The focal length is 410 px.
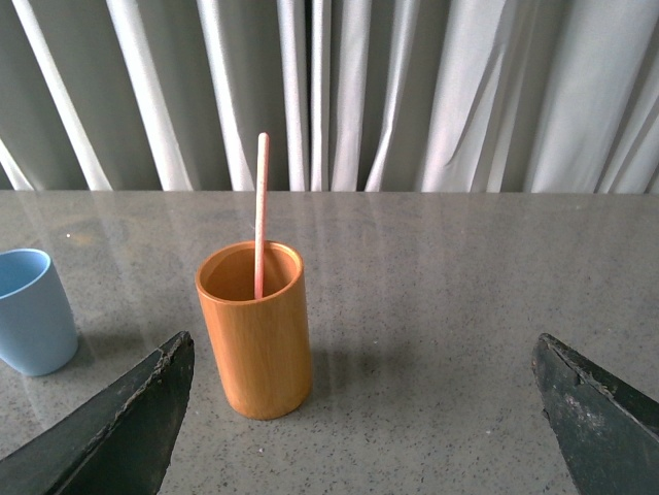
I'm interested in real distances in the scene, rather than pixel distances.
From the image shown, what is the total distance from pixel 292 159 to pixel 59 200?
0.414 metres

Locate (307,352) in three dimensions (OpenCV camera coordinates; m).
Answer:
(-0.018, 0.084, 0.343)

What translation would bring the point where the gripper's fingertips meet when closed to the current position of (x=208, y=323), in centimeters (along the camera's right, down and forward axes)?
(-9.8, 3.1, 20.5)

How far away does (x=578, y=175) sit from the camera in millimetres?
659

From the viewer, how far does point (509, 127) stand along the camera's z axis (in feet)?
2.063

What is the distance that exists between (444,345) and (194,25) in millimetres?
565

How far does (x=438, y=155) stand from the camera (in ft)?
2.170

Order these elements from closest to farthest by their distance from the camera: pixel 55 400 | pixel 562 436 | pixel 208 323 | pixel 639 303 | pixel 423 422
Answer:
pixel 562 436
pixel 208 323
pixel 423 422
pixel 55 400
pixel 639 303

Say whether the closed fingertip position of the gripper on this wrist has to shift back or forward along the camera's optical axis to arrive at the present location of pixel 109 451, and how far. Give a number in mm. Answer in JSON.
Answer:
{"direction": "back", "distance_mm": 34}

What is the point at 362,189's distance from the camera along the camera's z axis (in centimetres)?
71.7

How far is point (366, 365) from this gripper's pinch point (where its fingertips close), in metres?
0.307

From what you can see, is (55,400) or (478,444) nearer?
(478,444)

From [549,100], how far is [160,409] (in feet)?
2.315

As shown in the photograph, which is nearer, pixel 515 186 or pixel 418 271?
pixel 418 271

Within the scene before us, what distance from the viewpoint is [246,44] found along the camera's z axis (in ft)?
1.982

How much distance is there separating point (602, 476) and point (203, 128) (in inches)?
28.17

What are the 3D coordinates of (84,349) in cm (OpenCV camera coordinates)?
(-25.1, 10.0, 41.8)

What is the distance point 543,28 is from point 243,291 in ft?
1.805

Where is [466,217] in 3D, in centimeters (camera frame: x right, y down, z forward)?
(21.2, -5.3, 63.1)

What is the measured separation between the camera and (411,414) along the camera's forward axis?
1.143 ft

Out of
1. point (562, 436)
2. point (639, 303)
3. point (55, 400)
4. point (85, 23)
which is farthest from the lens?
point (85, 23)

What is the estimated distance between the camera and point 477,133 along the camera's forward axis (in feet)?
2.049

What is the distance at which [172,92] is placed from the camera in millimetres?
636

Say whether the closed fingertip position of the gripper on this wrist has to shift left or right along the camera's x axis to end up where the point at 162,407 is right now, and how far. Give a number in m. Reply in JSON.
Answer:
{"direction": "left", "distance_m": 0.042}

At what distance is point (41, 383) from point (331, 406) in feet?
0.899

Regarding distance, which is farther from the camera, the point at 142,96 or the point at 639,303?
the point at 142,96

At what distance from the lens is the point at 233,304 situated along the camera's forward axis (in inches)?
10.87
